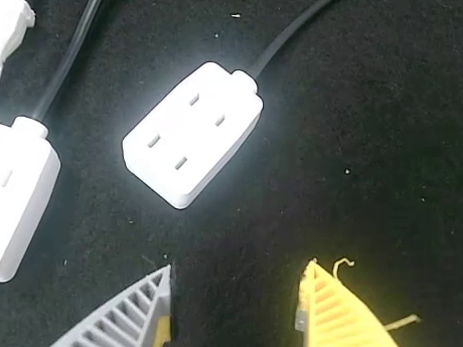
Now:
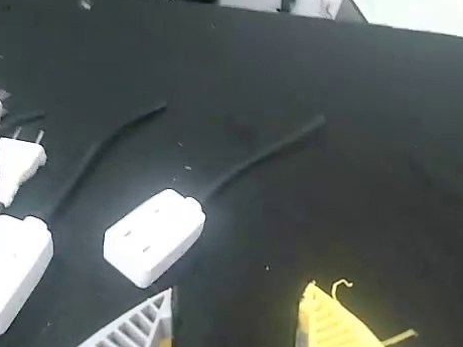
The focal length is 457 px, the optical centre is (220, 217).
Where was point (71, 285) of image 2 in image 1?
[90, 207]
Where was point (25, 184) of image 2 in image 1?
[11, 59]
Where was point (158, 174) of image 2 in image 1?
[196, 29]
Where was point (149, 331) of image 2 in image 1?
on the gripper
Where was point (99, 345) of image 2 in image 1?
on the gripper
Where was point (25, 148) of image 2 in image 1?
[2, 5]
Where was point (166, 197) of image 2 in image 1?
[206, 76]
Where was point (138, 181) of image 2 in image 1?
[165, 45]
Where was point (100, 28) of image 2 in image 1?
out of view
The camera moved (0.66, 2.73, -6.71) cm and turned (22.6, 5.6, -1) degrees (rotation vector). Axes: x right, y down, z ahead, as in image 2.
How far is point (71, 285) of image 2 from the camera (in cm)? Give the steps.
Same point in image 1: (90, 207)
Lens distortion: small
With the camera's turn undone = (90, 207) rotated by (-22.6, -5.6, 1) degrees = (26, 396)
Disparity in y = 396 - 285 = 111 px
Pixels from centre = 396 - 217 = 179 px
Depth = (focal length * move down - pixels from centre * move ahead) / disparity = (457 * 2.73 - 179 * (-6.71)) / 111 = (1247.61 - (-1201.09)) / 111 = 2448.7 / 111 = 22.1 cm
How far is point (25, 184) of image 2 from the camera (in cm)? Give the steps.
Same point in image 1: (11, 59)
Lens distortion: small
With the camera's turn undone = (11, 59) rotated by (-22.6, -5.6, 1) degrees = (-31, 238)
Disparity in x = -31 - 25 = -56 px
Pixels from centre = -31 - 220 = -251 px
Depth = (focal length * move right - pixels from centre * move ahead) / disparity = (457 * 0.66 - (-251) * (-6.71)) / (-56) = (301.62 - 1684.21) / (-56) = -1382.59 / (-56) = 24.7 cm
